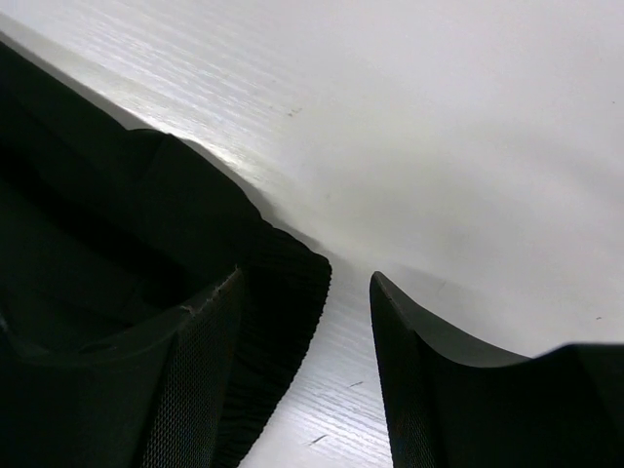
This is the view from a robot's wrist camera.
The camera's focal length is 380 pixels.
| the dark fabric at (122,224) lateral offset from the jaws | 8.4 cm to the left |
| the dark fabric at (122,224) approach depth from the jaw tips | 3.1 cm |
